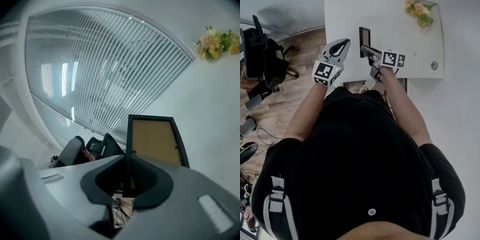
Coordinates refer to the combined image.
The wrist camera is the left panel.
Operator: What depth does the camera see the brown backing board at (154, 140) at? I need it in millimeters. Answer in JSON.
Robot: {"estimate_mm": 116}
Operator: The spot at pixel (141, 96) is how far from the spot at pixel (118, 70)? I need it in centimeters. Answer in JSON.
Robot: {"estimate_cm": 23.3}
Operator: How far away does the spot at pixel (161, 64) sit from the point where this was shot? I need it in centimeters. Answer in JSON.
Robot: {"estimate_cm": 29.9}
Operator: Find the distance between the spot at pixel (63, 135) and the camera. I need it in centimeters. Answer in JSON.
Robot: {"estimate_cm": 155.0}
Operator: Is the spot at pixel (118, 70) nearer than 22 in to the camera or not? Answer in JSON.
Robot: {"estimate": true}
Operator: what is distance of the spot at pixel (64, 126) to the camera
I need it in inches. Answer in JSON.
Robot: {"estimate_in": 44.7}
